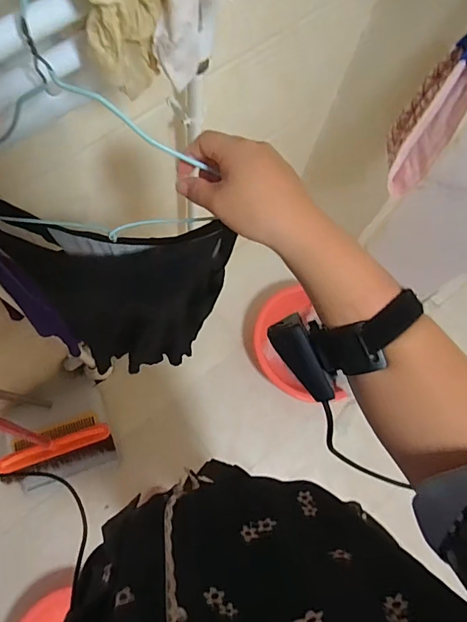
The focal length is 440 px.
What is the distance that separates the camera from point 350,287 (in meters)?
0.321

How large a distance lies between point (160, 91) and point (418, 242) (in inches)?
42.78

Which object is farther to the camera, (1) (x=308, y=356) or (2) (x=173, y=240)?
(2) (x=173, y=240)

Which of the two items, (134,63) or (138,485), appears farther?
(138,485)

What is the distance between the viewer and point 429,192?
1341 mm

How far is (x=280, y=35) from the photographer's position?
28.34 inches

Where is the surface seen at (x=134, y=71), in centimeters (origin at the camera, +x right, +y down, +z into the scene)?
(-8.3, -19.9, 34.8)

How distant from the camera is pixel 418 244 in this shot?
148.1 cm

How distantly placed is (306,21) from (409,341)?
2.156 feet

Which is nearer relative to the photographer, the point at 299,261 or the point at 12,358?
the point at 299,261

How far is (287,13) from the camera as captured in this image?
2.241 feet

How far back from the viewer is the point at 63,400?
127.4 cm

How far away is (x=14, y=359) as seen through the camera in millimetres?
1153

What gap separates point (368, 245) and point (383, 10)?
30.77 inches

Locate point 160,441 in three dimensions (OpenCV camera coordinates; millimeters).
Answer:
(-231, 394, 1355)

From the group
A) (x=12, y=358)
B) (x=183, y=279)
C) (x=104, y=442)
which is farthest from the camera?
(x=104, y=442)

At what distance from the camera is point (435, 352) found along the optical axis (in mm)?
327

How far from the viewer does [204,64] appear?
0.564m

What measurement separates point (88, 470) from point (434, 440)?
116.4 cm

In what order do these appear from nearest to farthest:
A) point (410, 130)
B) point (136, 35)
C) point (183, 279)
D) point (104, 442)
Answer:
point (136, 35) → point (183, 279) → point (410, 130) → point (104, 442)

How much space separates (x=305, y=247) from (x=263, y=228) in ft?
0.108

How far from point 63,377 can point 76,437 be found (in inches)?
8.18

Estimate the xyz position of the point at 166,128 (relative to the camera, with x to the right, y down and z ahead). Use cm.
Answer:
(-11.8, -31.6, 73.7)
